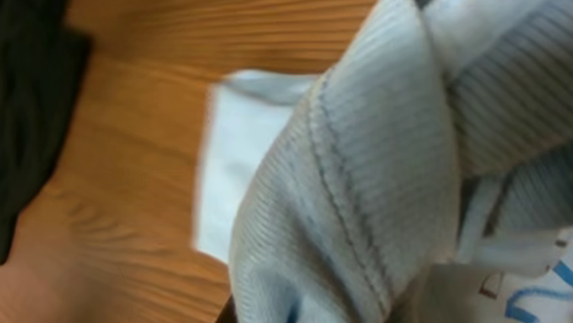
the spot at (142, 75) distance to camera = 0.380 metres
the spot at (162, 181) camera range = 0.369 metres
nearest to cam (the spot at (25, 37)|the spot at (231, 43)) = the spot at (231, 43)
depth excess of the spot at (77, 290) over the spot at (356, 27) = 0.170 metres
depth of the spot at (350, 32) = 0.273 metres
